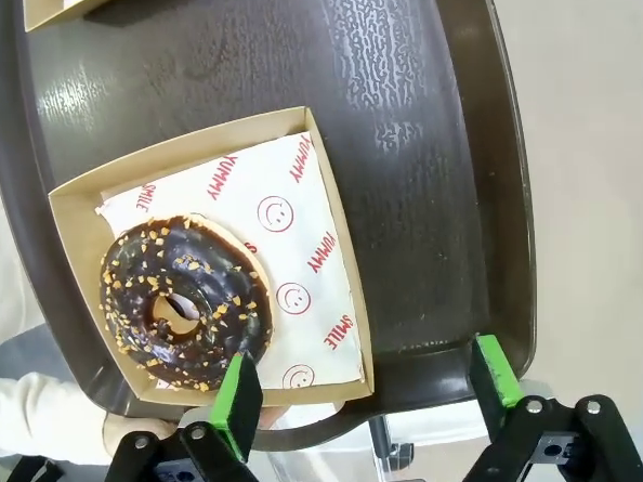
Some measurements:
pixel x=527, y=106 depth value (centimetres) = 34.1
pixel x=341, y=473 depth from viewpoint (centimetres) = 52.7
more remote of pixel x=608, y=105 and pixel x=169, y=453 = pixel x=608, y=105
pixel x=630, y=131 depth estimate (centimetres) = 32.4
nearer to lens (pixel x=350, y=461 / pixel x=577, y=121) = pixel x=577, y=121
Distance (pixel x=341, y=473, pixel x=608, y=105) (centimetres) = 60.8
